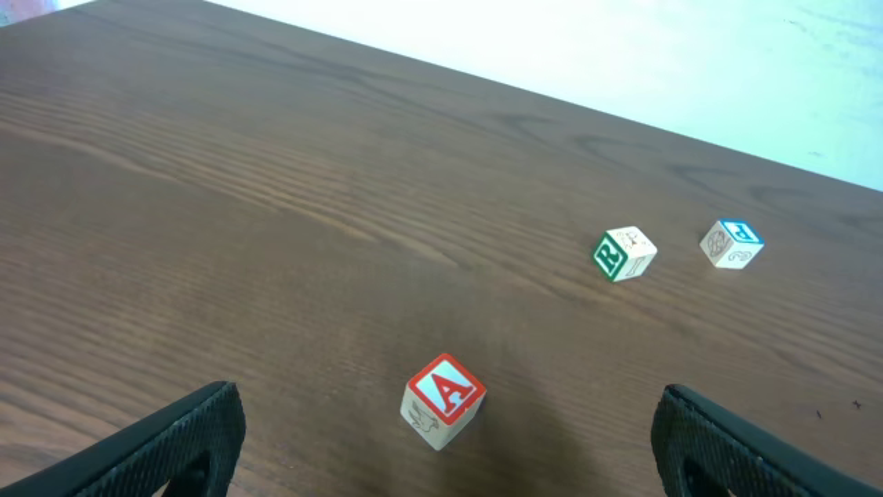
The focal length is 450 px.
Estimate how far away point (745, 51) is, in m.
0.514
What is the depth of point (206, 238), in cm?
30.0
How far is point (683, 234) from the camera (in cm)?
40.9
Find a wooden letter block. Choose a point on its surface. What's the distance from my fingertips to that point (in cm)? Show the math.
Where the fingertips would meet: at (441, 408), depth ≈ 9.5 cm
Wooden letter block: at (731, 243), depth ≈ 36.4 cm
Ahead = object depth − fingertip depth = 36.4 − 9.5 = 26.9 cm
Right of the fingertips ≈ 23.5 cm
Down from the fingertips ≈ -3.9 cm
Distance = √(ahead² + right² + down²) = √(26.9² + 23.5² + (-3.9)²) = 35.9 cm
